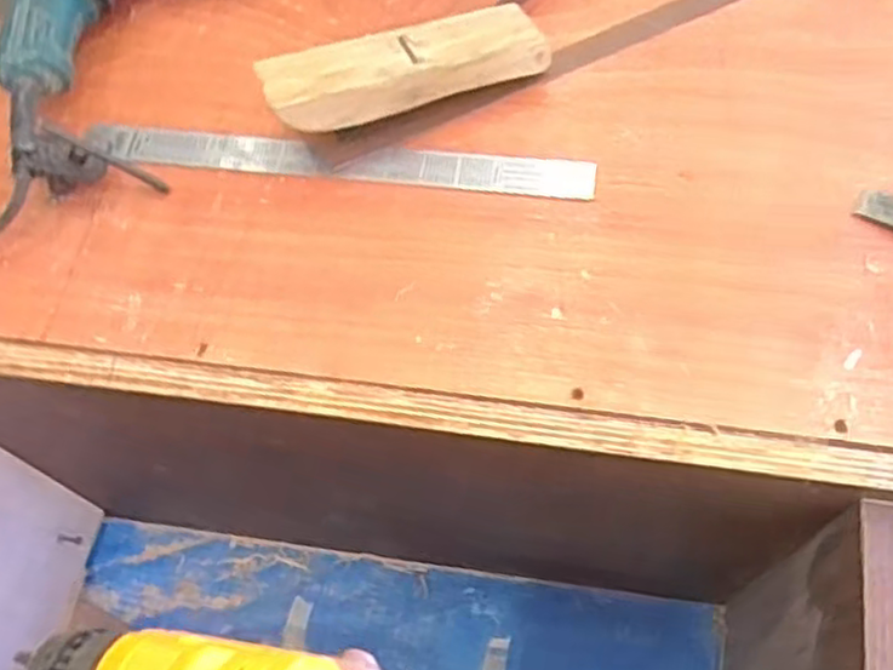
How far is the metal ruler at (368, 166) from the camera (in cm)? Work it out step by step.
Edge pixels: (90, 144), (596, 182)
Actual size ~ 32.4 cm
Size in the image = sqrt((596 - 90)**2 + (182 - 144)**2) = 507 px
Focal length ~ 820 px
Depth = focal length * actual size / size in the image = 820 * 32.4 / 507 = 52.4 cm
